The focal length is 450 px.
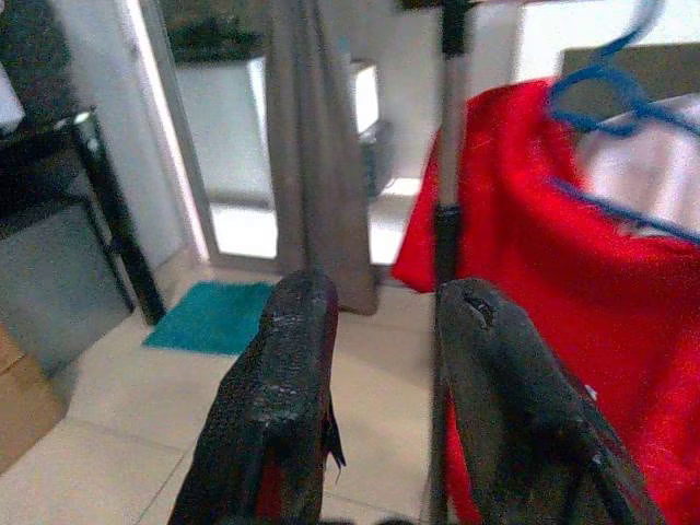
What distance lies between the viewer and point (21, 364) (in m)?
1.062

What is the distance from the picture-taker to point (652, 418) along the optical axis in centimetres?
32.0

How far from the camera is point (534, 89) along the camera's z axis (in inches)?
14.59

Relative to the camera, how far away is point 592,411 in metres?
0.063

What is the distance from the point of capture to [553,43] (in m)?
0.677

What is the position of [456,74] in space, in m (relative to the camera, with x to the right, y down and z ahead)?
(0.077, -0.144, 0.341)

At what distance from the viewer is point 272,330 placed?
2.88 inches

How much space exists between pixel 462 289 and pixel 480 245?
0.336m

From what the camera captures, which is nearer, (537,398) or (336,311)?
(537,398)

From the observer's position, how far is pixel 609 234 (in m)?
0.316

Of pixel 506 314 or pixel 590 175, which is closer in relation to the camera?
pixel 506 314

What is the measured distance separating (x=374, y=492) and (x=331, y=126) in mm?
837

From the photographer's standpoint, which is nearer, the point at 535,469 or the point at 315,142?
the point at 535,469

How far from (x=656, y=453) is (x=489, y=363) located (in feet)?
1.139

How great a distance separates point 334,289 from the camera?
9.2cm

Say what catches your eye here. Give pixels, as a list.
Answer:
- blue hanger (614, 111)

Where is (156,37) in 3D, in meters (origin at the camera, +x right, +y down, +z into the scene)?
(-0.587, -0.667, 1.314)
